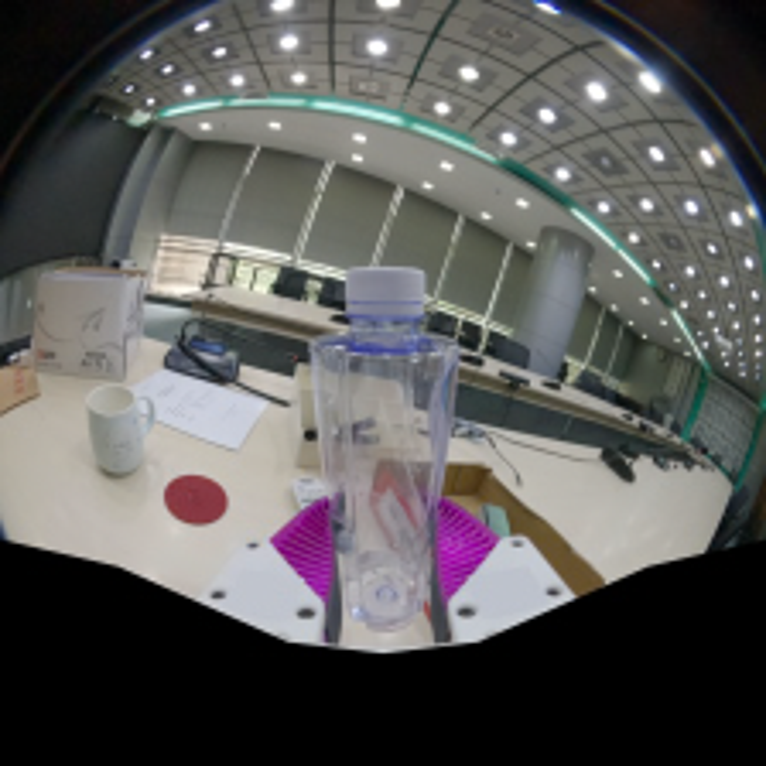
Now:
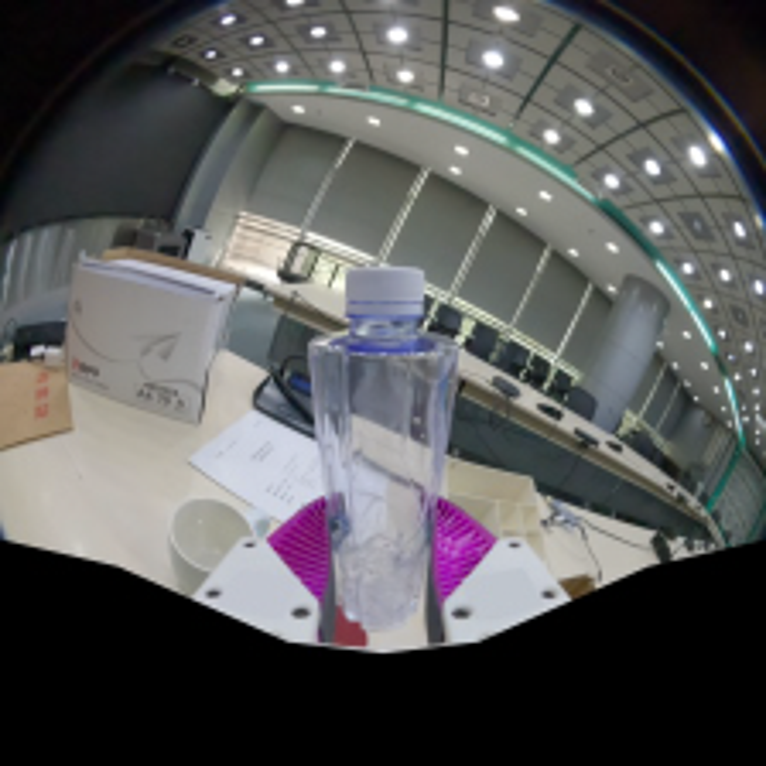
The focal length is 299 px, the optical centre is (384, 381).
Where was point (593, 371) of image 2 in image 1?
[523, 324]
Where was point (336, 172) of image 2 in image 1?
[246, 180]
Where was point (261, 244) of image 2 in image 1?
[184, 263]
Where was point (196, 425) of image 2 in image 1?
[122, 381]
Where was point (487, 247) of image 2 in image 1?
[399, 227]
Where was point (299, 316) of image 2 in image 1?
[216, 314]
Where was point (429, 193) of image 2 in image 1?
[336, 184]
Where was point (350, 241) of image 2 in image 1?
[265, 243]
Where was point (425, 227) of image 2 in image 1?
[336, 217]
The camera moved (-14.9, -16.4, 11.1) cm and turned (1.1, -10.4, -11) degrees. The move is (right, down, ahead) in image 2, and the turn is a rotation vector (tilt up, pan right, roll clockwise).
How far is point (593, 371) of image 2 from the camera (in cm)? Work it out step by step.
Match in image 1: (523, 324)
Lens distortion: too large to triangulate
Depth ≈ 381.9 cm
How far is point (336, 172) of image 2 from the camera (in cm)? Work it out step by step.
Match in image 1: (246, 180)
Lens distortion: too large to triangulate
Depth ≈ 407.8 cm
